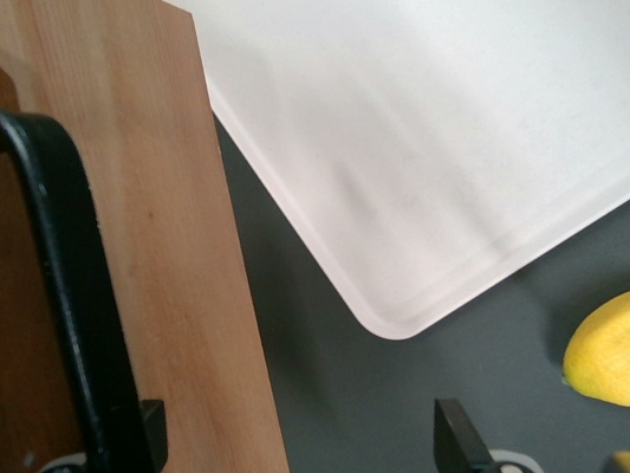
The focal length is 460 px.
1. Not the pixel distance, the real one: how far is pixel (221, 336) from pixel (605, 160)?
Approximately 242mm.
2. Point to the handle.
(77, 321)
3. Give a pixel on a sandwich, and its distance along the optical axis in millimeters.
The camera can't see the sandwich from here.
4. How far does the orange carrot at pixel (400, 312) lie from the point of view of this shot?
I can't find the orange carrot in this picture.
